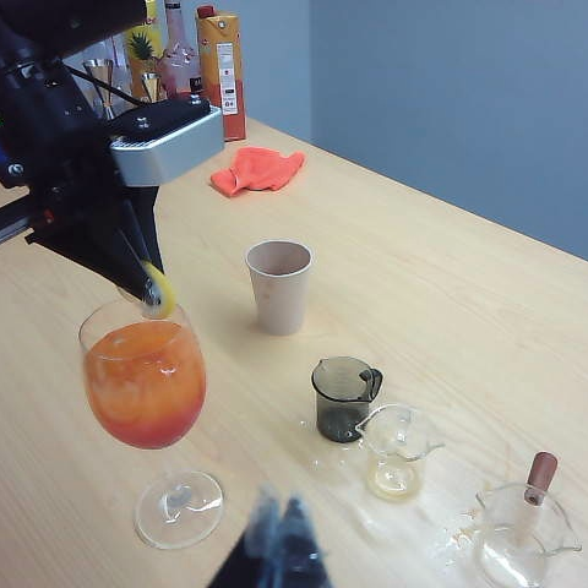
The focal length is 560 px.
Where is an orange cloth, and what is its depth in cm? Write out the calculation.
Pixel: (259, 168)
Endpoints: (210, 175), (302, 162)
Size in the image = √((302 − 210)² + (175 − 162)²) = 93 px
Physical size ≈ 17.1 cm
Distance from the camera = focal length × physical size / size in the image = 560 × 17.1 / 93 = 103.0 cm
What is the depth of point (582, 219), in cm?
170.5
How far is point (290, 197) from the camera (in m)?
0.952
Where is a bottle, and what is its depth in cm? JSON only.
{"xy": [179, 66], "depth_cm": 114.7}
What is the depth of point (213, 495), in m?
0.482
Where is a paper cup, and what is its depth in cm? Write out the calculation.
Pixel: (277, 263)
Endpoints: (278, 240), (278, 333)
Size in the image = 333 − 240 = 93 px
Physical size ≈ 10.9 cm
Distance from the camera = focal length × physical size / size in the image = 560 × 10.9 / 93 = 65.6 cm
